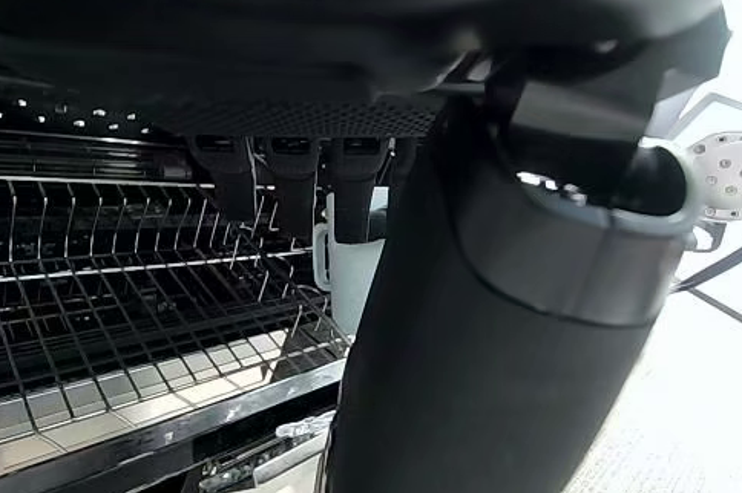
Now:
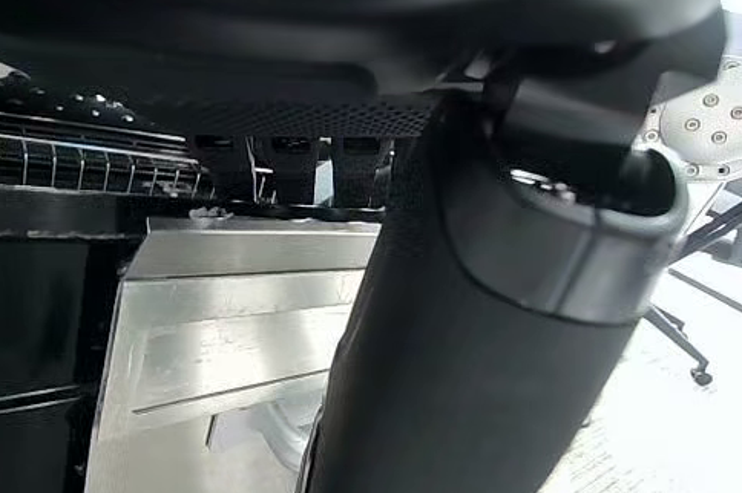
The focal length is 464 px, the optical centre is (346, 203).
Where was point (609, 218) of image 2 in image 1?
on the gripper
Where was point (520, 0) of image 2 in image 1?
on the gripper
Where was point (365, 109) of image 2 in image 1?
on the gripper
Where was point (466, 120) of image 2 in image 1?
on the gripper
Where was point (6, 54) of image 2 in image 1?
on the gripper
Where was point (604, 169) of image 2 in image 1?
on the gripper
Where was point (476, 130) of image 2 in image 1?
on the gripper
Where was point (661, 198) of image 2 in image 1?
on the gripper
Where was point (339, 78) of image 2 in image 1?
on the gripper
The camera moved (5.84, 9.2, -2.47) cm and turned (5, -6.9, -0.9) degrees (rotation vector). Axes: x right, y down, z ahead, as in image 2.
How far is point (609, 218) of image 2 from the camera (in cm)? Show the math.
Match in image 1: it moves with the camera, so can't triangulate
Depth ≈ 5.6 cm
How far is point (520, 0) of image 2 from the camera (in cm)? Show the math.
Match in image 1: it moves with the camera, so can't triangulate
Depth ≈ 5.1 cm
